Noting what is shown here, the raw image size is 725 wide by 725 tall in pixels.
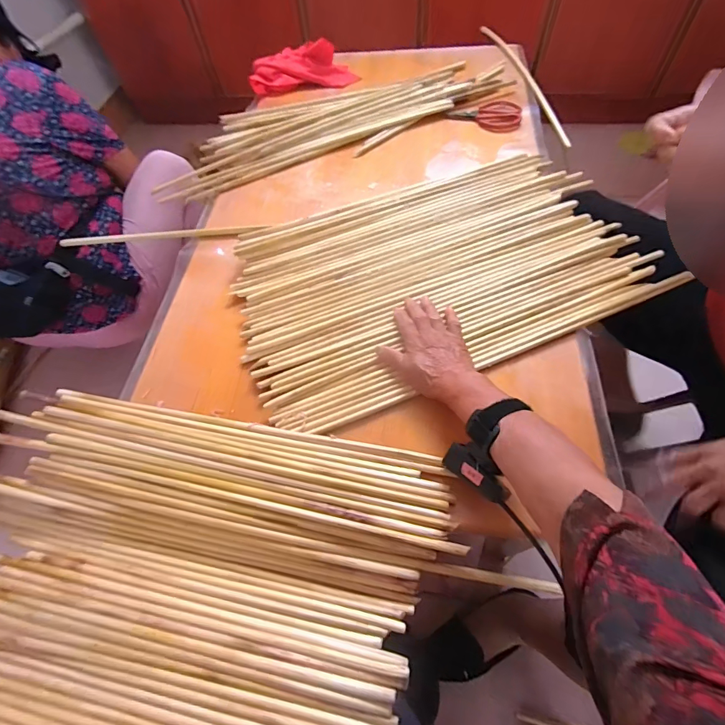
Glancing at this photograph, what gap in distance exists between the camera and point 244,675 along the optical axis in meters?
0.364

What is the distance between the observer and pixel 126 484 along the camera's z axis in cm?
44.4

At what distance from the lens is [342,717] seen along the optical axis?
345 mm

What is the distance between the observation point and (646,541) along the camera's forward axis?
241mm

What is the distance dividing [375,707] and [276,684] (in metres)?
0.091

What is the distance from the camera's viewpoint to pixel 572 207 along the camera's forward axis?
0.610 meters

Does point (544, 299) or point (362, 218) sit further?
point (362, 218)

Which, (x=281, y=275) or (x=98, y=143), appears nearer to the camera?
(x=281, y=275)

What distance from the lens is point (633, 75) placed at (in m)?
1.229

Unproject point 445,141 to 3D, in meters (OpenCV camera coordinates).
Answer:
(0.153, -0.407, 0.736)

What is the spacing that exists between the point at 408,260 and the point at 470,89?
1.530 ft

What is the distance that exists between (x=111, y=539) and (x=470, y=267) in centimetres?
55.5

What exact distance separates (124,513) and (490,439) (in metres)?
0.395

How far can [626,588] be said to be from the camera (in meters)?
0.221

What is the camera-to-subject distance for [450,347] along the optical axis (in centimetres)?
47.8

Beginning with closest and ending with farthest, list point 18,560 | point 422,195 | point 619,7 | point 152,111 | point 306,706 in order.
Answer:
point 306,706, point 18,560, point 422,195, point 619,7, point 152,111

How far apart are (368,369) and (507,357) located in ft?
0.578

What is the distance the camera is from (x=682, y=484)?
17.43 inches

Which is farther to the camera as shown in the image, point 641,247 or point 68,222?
point 68,222

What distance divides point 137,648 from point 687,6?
1788mm

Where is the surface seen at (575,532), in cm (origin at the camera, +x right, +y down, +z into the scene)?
(14.4, 11.5, 27.0)

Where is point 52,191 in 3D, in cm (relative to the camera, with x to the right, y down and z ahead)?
(-56.9, -31.3, 73.1)

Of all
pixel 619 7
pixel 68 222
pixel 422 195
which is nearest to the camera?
pixel 422 195
